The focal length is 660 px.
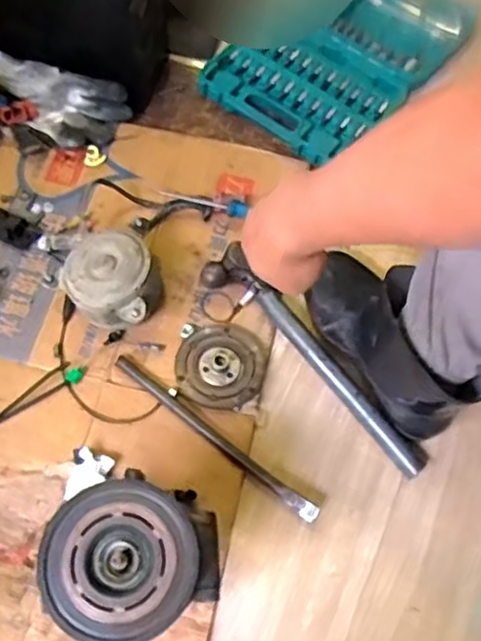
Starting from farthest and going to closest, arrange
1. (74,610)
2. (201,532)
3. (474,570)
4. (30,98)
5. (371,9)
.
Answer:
(371,9)
(30,98)
(474,570)
(201,532)
(74,610)

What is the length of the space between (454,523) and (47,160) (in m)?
0.657

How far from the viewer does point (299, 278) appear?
1.632ft

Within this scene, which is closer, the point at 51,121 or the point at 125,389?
the point at 125,389

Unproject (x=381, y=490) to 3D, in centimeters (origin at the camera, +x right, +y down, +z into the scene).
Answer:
(15.0, 18.2, 70.1)

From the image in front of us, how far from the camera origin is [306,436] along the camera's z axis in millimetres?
725

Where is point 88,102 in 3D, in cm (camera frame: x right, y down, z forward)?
(-19.8, -28.3, 86.5)

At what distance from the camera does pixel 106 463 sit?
680 millimetres

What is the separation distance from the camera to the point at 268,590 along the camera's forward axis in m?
0.650

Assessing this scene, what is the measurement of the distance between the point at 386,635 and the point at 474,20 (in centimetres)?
88.6

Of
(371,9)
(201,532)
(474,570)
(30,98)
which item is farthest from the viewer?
(371,9)

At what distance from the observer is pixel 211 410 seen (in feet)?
2.345

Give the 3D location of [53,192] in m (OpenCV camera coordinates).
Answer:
(-0.237, -0.162, 0.846)

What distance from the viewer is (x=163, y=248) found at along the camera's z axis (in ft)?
2.658

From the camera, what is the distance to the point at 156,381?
73.2 cm

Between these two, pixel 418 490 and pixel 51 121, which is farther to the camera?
pixel 51 121

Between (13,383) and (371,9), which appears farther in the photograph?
(371,9)

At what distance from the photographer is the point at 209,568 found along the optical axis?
0.531 meters

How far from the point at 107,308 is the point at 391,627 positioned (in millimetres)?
434

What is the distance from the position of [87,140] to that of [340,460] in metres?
0.515

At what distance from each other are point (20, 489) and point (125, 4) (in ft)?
1.823

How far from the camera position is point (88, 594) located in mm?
468

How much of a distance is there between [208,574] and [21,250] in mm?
460
